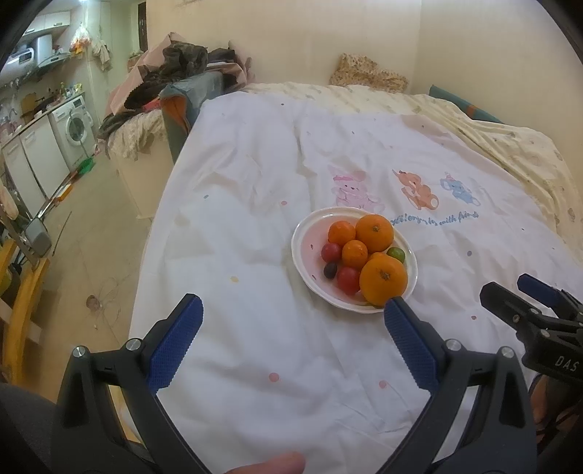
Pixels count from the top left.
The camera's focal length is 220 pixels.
From the lens, the spot at 164,103 is about 367 mm away.
From the lens, the spot at 218,149 is about 440 mm away.
From the lens, the spot at 235,286 is about 262 mm away.
From the lens, the spot at 482,270 is about 301 mm away.
From the lens, the spot at 407,185 is about 467 mm away.
